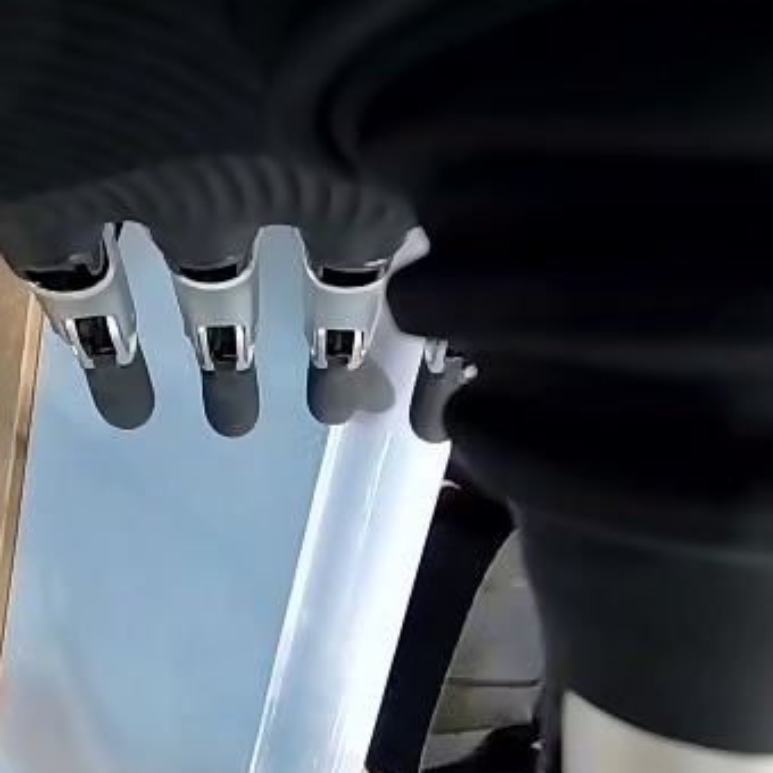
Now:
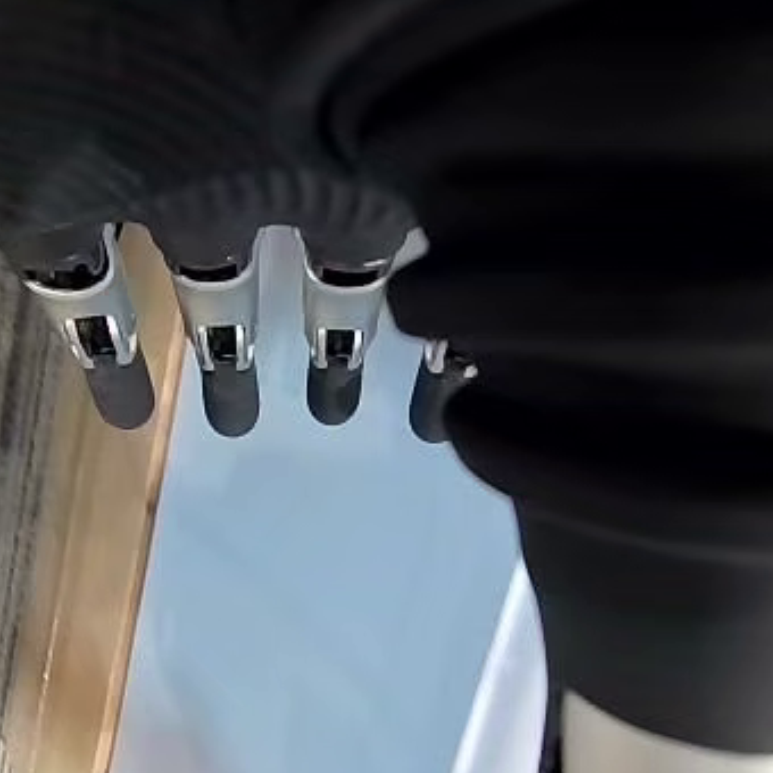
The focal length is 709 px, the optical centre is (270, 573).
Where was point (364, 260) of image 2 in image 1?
on the gripper
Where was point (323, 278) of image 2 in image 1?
on the gripper
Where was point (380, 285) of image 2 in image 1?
on the gripper
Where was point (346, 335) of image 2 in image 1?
on the gripper
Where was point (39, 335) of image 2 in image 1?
out of view
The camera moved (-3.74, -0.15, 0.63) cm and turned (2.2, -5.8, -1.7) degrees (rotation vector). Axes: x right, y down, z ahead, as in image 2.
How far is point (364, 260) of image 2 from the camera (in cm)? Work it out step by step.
Same point in image 1: it moves with the camera, so can't triangulate
Depth by eye ≈ 12.3 cm
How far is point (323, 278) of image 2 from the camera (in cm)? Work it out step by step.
Same point in image 1: it moves with the camera, so can't triangulate
Depth by eye ≈ 13.5 cm
